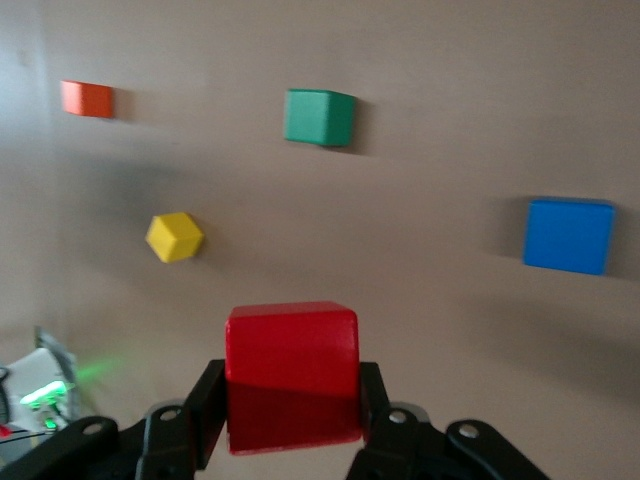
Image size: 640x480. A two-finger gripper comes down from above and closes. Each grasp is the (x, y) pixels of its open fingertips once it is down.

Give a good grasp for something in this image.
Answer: [[319, 151], [323, 84]]

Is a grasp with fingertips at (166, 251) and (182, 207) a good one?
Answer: Yes

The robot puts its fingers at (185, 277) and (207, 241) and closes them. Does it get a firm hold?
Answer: No

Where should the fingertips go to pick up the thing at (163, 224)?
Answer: [[168, 208], [190, 263]]

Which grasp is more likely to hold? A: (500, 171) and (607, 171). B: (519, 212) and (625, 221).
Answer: B

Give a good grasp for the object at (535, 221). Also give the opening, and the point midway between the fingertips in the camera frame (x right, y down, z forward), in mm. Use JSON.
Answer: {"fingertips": [[516, 226], [624, 236]], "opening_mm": 72, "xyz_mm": [189, -8, 297]}

